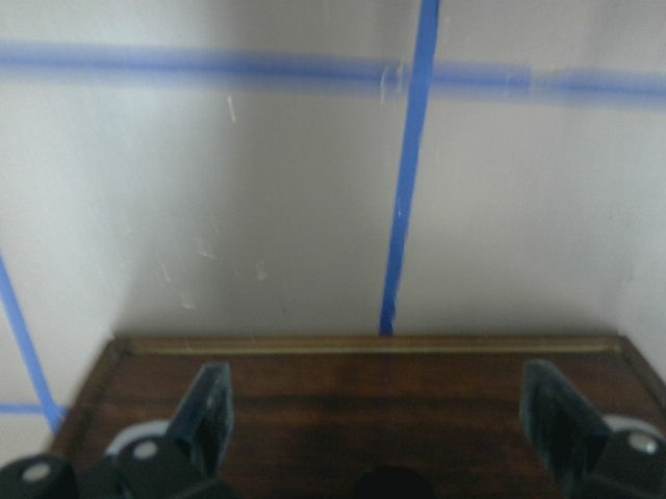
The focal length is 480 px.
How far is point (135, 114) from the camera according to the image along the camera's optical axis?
261 mm

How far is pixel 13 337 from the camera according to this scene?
31.9 centimetres

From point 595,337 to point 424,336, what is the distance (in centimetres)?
11.7

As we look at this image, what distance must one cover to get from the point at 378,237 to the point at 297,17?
5.10 inches

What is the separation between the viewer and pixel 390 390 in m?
0.311

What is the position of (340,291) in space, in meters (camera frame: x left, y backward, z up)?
(-0.003, -0.309, -0.026)

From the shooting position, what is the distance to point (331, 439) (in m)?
0.281

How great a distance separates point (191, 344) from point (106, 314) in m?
0.057

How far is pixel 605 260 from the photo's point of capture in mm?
304

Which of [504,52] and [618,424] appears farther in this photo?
[618,424]

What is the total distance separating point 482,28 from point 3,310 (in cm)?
33.3

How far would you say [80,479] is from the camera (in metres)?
0.091

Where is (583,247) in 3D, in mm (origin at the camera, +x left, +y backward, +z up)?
(-154, -301, 2)

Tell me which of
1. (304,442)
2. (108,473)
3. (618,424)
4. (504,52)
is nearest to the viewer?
(108,473)

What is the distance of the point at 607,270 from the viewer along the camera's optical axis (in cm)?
30.7

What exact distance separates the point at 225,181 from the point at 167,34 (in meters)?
0.080

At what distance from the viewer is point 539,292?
312mm

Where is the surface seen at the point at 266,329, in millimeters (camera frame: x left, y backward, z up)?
(45, -317, -51)

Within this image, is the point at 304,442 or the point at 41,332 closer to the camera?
the point at 304,442

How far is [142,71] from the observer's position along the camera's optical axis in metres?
0.252

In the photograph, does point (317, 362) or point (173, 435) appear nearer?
point (173, 435)

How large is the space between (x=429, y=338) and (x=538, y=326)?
7.3 cm

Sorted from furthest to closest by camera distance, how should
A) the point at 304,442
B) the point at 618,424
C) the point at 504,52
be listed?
the point at 618,424, the point at 304,442, the point at 504,52
